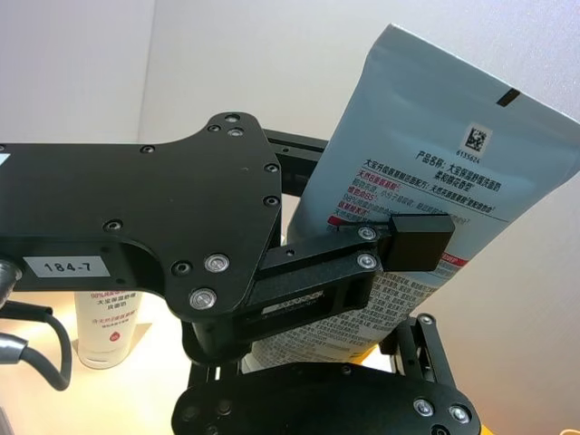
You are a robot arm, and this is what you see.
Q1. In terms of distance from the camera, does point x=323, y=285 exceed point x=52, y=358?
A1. nope

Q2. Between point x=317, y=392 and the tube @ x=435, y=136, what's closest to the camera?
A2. the tube @ x=435, y=136

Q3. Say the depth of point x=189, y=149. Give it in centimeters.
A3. 11.7 centimeters

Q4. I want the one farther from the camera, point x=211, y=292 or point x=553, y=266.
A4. point x=553, y=266

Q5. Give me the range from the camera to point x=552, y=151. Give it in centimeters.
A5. 9.3 centimeters

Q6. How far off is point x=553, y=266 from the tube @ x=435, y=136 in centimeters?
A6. 30.1 centimeters

